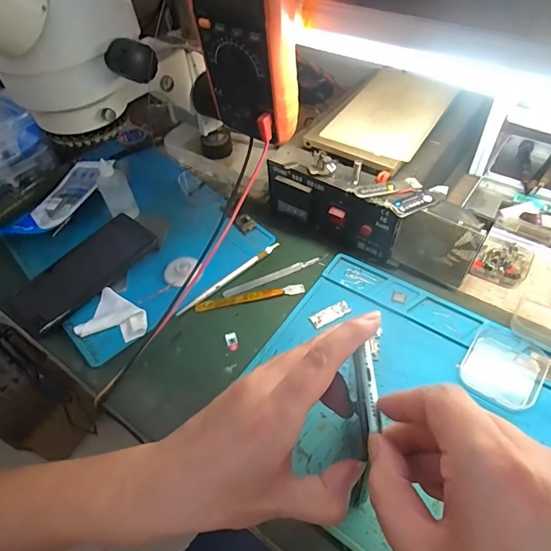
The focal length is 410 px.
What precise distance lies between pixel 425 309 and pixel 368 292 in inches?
2.37

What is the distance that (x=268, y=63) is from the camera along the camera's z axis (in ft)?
1.112

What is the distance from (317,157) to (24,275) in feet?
1.218

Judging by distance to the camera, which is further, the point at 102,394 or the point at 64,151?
the point at 64,151

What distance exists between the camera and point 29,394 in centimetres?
125.9

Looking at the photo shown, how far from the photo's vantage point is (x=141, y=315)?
0.446m

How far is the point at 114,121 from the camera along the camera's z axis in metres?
0.410

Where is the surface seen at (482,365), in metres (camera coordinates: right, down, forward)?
(0.194, 0.084, 0.386)

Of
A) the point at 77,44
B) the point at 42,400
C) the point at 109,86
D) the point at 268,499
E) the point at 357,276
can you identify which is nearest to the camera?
the point at 268,499

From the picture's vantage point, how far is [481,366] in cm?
38.5

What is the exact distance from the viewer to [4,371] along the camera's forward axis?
1179 millimetres

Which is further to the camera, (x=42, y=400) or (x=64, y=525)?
(x=42, y=400)

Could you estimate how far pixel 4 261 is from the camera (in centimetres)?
51.9

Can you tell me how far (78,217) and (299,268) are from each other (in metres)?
0.297

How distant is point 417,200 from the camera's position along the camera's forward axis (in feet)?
1.325

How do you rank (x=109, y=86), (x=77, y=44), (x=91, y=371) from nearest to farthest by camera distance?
1. (x=77, y=44)
2. (x=109, y=86)
3. (x=91, y=371)

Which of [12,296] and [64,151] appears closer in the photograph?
[12,296]

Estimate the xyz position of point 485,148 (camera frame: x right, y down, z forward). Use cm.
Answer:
(26.9, -16.2, 52.9)

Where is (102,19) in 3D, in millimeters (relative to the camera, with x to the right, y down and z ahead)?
(-142, -209, 338)

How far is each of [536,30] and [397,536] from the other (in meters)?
0.438

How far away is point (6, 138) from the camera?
565 millimetres

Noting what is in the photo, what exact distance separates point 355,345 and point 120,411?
0.866ft

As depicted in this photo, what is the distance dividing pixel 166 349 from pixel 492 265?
36.3 centimetres
